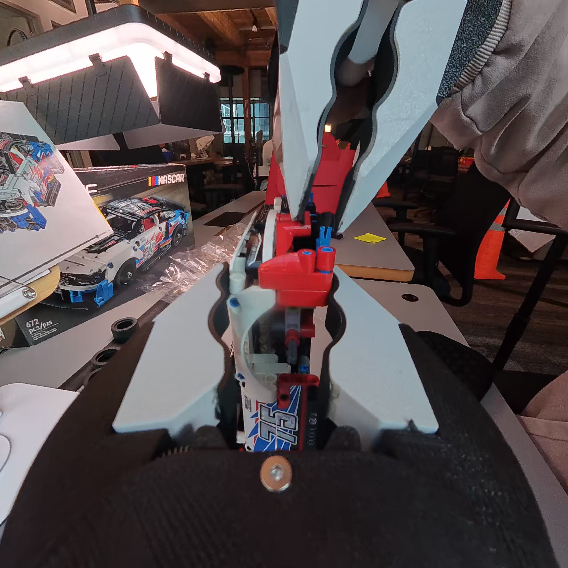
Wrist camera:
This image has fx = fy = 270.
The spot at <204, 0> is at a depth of 312 cm.
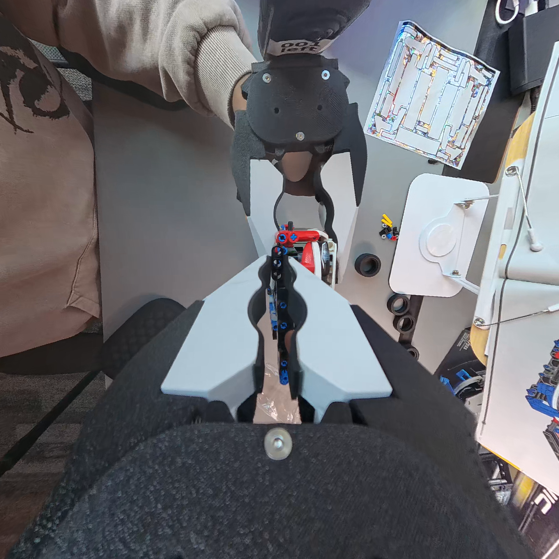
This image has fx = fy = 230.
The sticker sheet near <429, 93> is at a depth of 39 cm.
